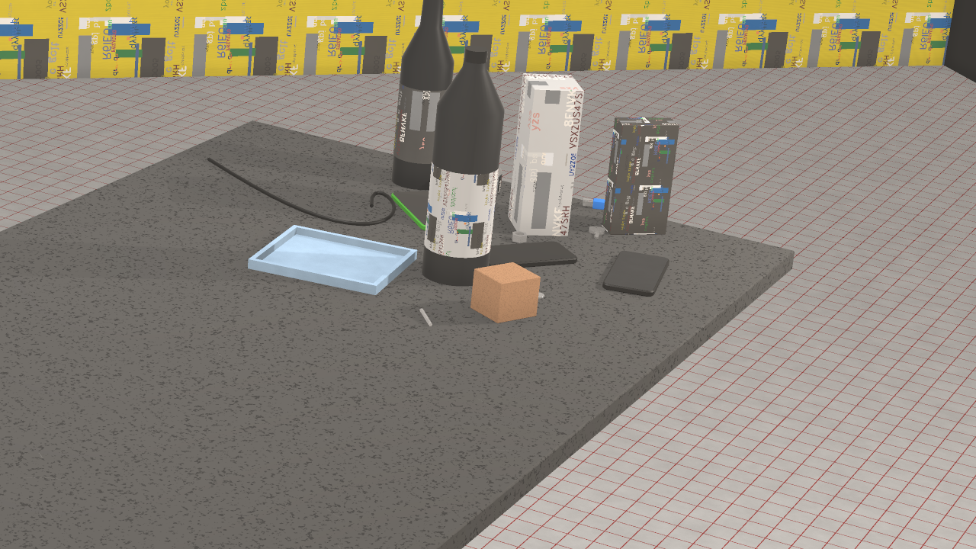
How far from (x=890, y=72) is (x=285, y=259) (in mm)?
4588

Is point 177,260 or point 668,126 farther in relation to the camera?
point 668,126

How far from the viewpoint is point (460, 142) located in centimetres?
324.1

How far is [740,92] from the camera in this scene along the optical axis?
7254mm

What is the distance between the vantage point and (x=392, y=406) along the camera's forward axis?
114.97 inches

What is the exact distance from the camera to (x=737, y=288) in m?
3.40

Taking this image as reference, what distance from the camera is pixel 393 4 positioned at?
701.8 cm

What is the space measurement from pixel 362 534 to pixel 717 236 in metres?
1.14

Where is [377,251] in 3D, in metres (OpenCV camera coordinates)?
(-0.149, -0.031, 3.396)

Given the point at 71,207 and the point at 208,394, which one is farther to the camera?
the point at 71,207

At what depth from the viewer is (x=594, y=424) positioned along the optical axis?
2.95m

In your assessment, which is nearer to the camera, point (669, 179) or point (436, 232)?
point (436, 232)

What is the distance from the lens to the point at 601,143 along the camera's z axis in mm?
6658

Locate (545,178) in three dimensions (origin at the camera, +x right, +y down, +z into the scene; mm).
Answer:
(80, -134, 3496)

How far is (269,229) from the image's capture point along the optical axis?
3.45 metres

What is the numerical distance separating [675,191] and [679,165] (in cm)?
21.4

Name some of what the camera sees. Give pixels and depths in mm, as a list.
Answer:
- plug (594, 203): 3656 mm
- nut (519, 236): 3487 mm

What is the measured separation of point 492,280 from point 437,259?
0.14 meters
